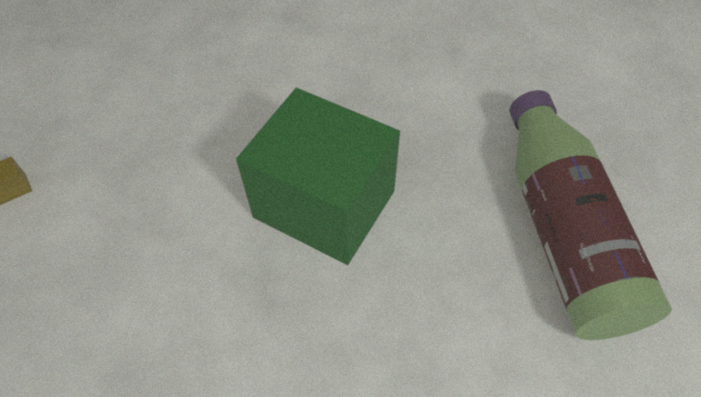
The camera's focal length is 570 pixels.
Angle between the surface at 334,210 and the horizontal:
89 degrees
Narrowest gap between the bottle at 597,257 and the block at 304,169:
8 centimetres
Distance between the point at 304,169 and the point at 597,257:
17 centimetres
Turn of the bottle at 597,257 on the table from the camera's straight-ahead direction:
7 degrees
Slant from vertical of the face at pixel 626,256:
83 degrees
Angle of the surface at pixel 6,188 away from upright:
0 degrees
